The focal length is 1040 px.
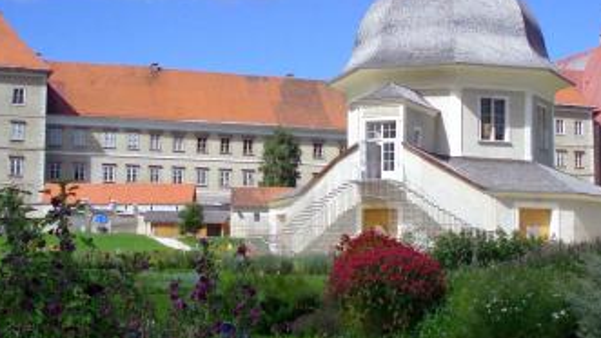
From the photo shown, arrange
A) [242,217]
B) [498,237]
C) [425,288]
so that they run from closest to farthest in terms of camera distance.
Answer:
[425,288]
[498,237]
[242,217]

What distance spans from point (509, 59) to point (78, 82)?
51692 millimetres

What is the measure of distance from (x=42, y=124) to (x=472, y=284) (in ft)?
202

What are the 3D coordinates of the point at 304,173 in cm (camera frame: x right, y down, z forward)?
(29, 35, 7956)

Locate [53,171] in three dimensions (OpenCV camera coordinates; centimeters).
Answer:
(-1760, 19, 7519)

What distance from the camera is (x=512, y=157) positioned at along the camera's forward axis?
31429mm

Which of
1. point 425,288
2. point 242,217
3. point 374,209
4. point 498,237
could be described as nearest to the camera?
point 425,288

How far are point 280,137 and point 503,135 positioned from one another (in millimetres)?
39202

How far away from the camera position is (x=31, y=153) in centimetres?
7324

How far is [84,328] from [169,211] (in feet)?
197

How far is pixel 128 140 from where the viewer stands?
76638 millimetres

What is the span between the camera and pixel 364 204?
2967 cm

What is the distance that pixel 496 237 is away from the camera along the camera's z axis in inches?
1027

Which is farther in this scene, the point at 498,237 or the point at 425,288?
the point at 498,237

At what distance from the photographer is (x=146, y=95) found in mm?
78486

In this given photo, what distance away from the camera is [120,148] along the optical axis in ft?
251

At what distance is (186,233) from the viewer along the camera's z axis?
186ft

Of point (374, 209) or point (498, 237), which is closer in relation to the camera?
point (498, 237)

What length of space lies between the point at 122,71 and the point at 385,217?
2097 inches

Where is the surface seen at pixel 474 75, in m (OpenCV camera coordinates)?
(5.28, -2.83, 31.15)

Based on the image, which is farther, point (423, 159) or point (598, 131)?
point (598, 131)

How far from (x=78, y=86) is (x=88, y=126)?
365 cm

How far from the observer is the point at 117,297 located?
7138 mm
